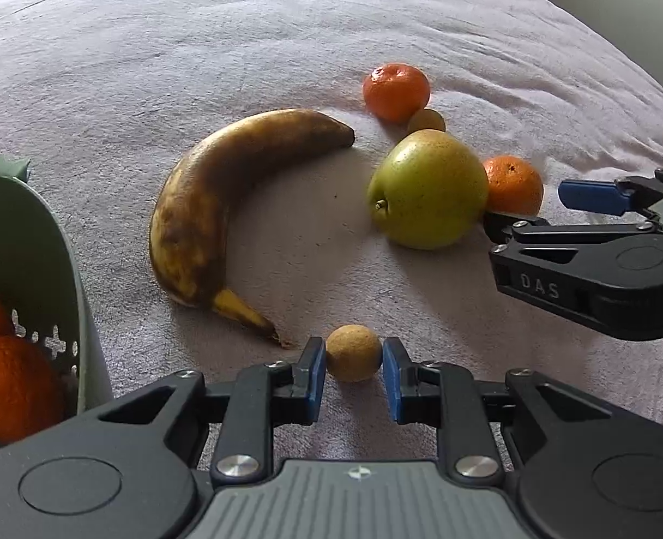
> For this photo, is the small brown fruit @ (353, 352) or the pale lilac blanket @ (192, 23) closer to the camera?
The small brown fruit.
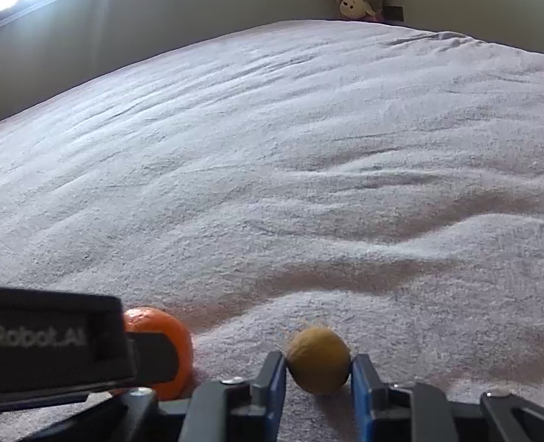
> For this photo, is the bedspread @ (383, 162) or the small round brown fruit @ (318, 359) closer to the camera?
The small round brown fruit.
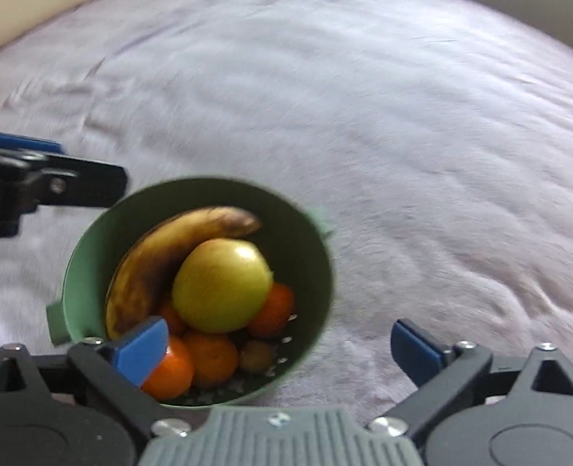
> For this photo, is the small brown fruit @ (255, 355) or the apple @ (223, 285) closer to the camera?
The apple.
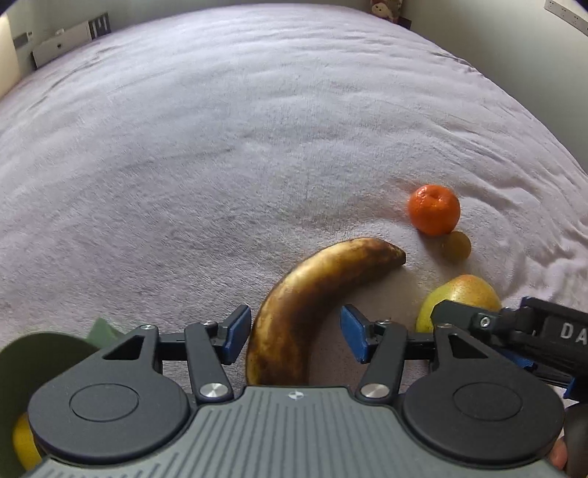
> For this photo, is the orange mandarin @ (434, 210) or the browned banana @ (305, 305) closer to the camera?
The browned banana.
